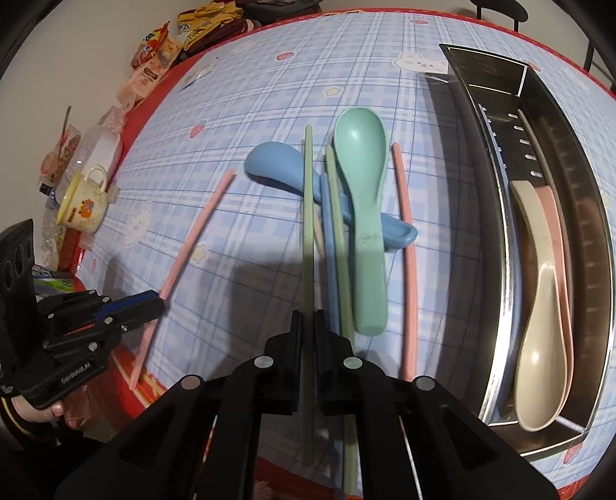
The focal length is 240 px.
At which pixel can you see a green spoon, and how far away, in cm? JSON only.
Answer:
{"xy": [364, 200], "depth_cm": 12.5}

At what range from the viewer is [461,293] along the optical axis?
0.11 metres

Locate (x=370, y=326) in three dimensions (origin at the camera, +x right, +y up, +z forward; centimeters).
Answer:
(3.2, -3.5, 11.2)

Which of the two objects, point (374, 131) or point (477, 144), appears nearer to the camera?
point (477, 144)

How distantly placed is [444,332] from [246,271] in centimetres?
13.0

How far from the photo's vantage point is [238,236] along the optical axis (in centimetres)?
17.0

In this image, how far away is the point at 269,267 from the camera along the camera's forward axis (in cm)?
15.4

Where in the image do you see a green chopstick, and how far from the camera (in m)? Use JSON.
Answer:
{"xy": [308, 215], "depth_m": 0.142}

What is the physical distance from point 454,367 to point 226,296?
0.15 metres

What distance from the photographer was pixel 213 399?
66 mm

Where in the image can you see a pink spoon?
[554,215]

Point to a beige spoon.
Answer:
(535,346)

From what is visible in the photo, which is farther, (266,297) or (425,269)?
(266,297)

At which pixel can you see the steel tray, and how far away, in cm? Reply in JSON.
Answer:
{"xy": [496, 292], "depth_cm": 7.6}

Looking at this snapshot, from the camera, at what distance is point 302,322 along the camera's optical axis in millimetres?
117

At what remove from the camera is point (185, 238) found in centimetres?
19.2

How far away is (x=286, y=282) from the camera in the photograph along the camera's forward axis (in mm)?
147

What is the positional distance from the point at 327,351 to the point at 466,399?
0.09m

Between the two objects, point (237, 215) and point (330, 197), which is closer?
point (330, 197)

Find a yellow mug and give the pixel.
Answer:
[82,203]

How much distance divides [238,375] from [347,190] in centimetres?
11.1

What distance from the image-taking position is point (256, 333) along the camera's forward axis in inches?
5.67

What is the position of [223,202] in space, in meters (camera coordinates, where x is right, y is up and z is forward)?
(-0.069, 0.045, 0.186)
